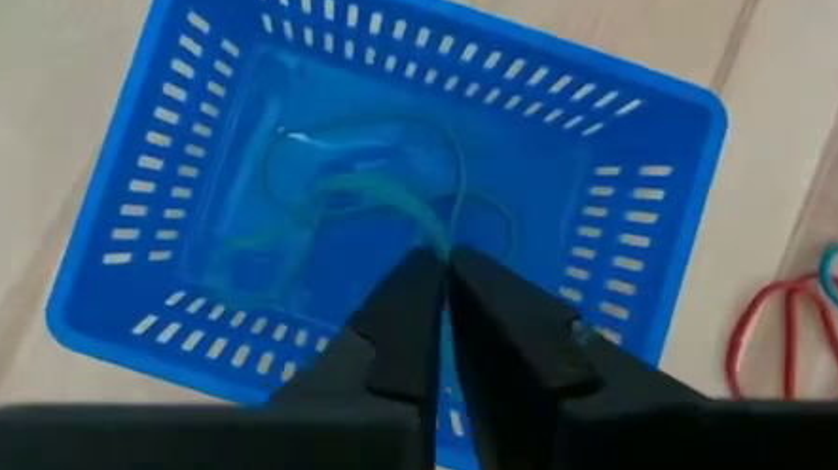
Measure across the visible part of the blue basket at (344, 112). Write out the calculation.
Physical span ≈ 15.0 cm
Opposite edges: (110, 127), (671, 308)
Span in the image = √((671 - 110)² + (308 - 127)²) = 589 px
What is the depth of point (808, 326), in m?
0.219
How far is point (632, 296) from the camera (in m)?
0.169
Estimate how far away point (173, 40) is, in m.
0.161
